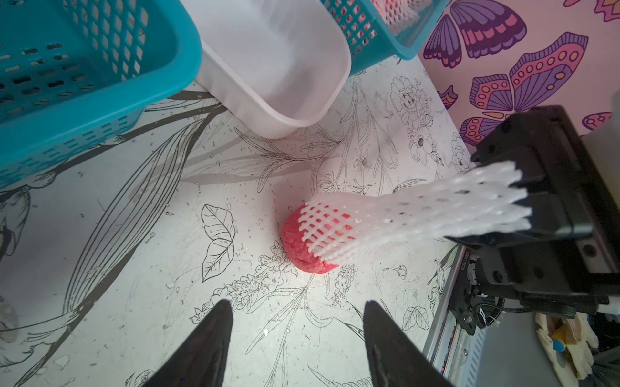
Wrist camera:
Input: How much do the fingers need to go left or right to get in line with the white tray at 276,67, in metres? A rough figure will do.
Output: Maybe 0.03 m to the left.
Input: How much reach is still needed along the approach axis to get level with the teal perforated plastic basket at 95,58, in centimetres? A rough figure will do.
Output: Roughly 15 cm ahead of the tips.
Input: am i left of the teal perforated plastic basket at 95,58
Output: No
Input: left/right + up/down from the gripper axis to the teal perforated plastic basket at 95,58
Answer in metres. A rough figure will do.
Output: You'd move 0.17 m to the left and 0.10 m up.
